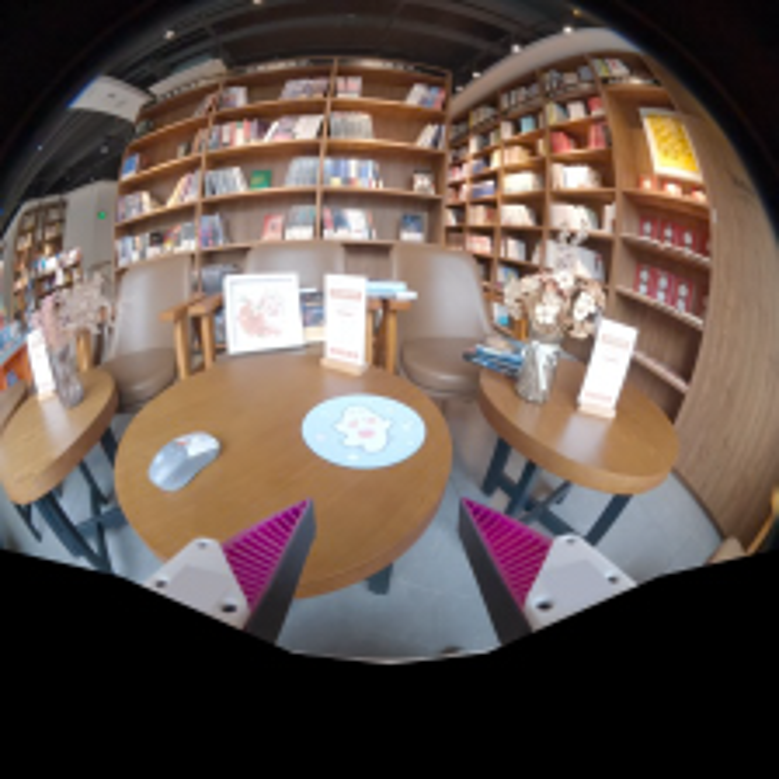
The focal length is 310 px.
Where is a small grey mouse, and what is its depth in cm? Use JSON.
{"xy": [182, 450], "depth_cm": 34.2}
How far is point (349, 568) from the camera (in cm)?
26.6
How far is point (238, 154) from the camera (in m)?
1.45
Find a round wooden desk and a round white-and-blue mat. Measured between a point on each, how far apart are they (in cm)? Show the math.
Round wooden desk: at (279, 471), depth ≈ 38.5 cm
Round white-and-blue mat: at (363, 429), depth ≈ 48.5 cm
Gap across the image ≈ 11.6 cm
Depth gap = 48.5 - 38.5 = 10.0 cm
Total distance = √(gap across the image² + depth gap²) = √(11.6² + 10.0²) = 15.3 cm
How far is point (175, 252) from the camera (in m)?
1.64
